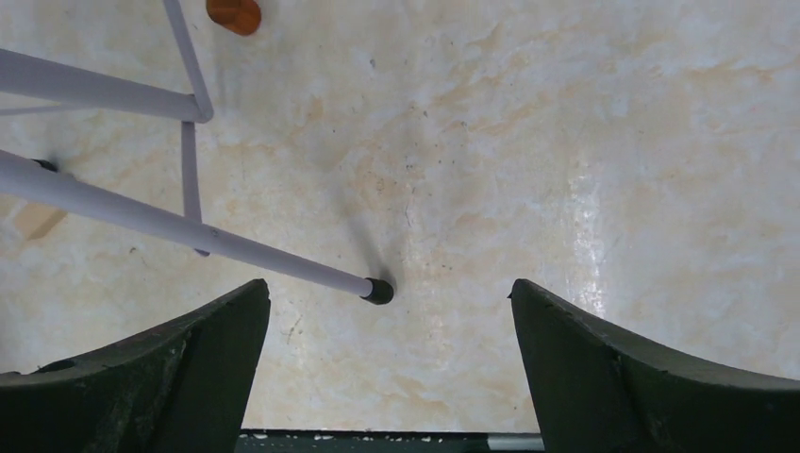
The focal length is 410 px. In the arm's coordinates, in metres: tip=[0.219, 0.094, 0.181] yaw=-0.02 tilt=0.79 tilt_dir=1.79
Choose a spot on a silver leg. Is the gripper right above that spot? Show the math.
Silver leg: at (31, 183)
Going straight down, the gripper lands at: (444, 232)
Error right in the image ≈ -0.131 m
Error up in the image ≈ 0.036 m
Image right, in the arm's axes = (cos(yaw), sin(yaw)) = (cos(-0.02), sin(-0.02)) = (1.000, -0.020)
Image up, in the arm's axes = (-sin(yaw), cos(yaw)) = (0.020, 1.000)
Move = error right * image right + error up * image up = -0.131 * (1.000, -0.020) + 0.036 * (0.020, 1.000) = (-0.130, 0.039) m
Target = tip + move = (0.219, 0.094) + (-0.130, 0.039) = (0.089, 0.133) m
Distance to move = sqrt((-0.130)^2 + 0.039^2) = 0.136 m
Lined up (within 0.02 m)? 0.136 >= 0.02, so no
